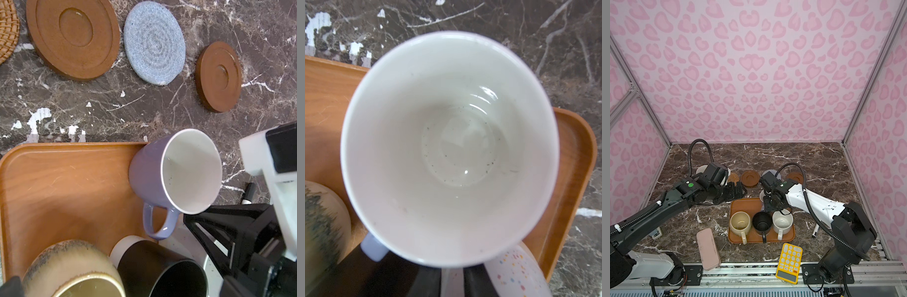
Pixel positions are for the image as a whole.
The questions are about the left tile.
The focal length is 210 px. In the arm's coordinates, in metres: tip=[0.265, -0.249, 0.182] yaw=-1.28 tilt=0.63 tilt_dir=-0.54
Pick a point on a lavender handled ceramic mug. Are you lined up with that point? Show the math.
Lavender handled ceramic mug: pixel (154, 175)
Going straight down, the gripper lands at: (48, 210)
Error right in the image ≈ 0.100 m
Error up in the image ≈ 0.039 m
Image right, in the arm's axes = (cos(yaw), sin(yaw)) = (cos(-1.28), sin(-1.28)) = (0.287, -0.958)
Image up, in the arm's axes = (-sin(yaw), cos(yaw)) = (0.958, 0.287)
Move = error right · image right + error up · image up = 0.100 · (0.287, -0.958) + 0.039 · (0.958, 0.287) = (0.066, -0.085) m
Goal = tip + move = (0.265, -0.249) + (0.066, -0.085) = (0.331, -0.334) m
Distance to move = √(0.066² + (-0.085)²) = 0.108 m
Lined up (within 0.02 m)? 0.108 ≥ 0.02, so no
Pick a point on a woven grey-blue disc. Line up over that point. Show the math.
Woven grey-blue disc: pixel (154, 42)
Going straight down, the gripper lands at: (48, 210)
Error right in the image ≈ 0.145 m
Error up in the image ≈ 0.212 m
Image right, in the arm's axes = (cos(yaw), sin(yaw)) = (cos(-1.28), sin(-1.28)) = (0.287, -0.958)
Image up, in the arm's axes = (-sin(yaw), cos(yaw)) = (0.958, 0.287)
Move = error right · image right + error up · image up = 0.145 · (0.287, -0.958) + 0.212 · (0.958, 0.287) = (0.245, -0.078) m
Goal = tip + move = (0.265, -0.249) + (0.245, -0.078) = (0.510, -0.327) m
Distance to move = √(0.245² + (-0.078)²) = 0.257 m
Lined up to begin with (within 0.02 m)? 0.257 ≥ 0.02, so no
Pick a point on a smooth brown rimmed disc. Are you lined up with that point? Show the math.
Smooth brown rimmed disc: pixel (73, 32)
Going straight down, the gripper lands at: (48, 210)
Error right in the image ≈ 0.030 m
Error up in the image ≈ 0.195 m
Image right, in the arm's axes = (cos(yaw), sin(yaw)) = (cos(-1.28), sin(-1.28)) = (0.287, -0.958)
Image up, in the arm's axes = (-sin(yaw), cos(yaw)) = (0.958, 0.287)
Move = error right · image right + error up · image up = 0.030 · (0.287, -0.958) + 0.195 · (0.958, 0.287) = (0.195, 0.027) m
Goal = tip + move = (0.265, -0.249) + (0.195, 0.027) = (0.460, -0.222) m
Distance to move = √(0.195² + 0.027²) = 0.197 m
Lined up (within 0.02 m)? 0.197 ≥ 0.02, so no
